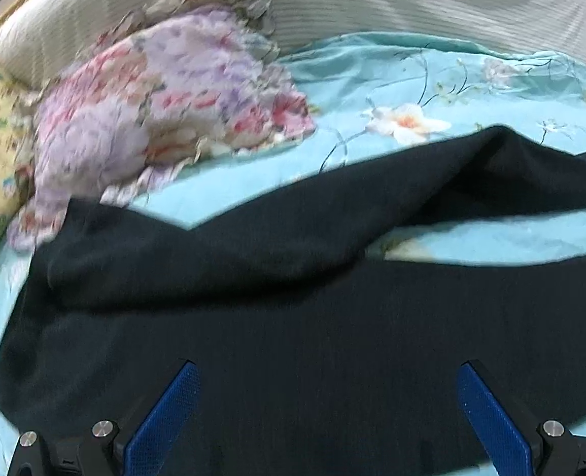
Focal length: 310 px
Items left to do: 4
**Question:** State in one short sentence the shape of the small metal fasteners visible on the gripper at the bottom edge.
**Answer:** The fasteners are round.

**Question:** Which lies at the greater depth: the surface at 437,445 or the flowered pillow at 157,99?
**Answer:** flowered pillow at 157,99

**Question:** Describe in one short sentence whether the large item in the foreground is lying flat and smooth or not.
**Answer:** It is not smooth; it lies loosely spread with raised folds.

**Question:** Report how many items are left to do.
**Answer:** 4 items

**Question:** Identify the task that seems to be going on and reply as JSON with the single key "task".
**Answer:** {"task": "handling a black cloth, perhaps to fold or straighten it"}

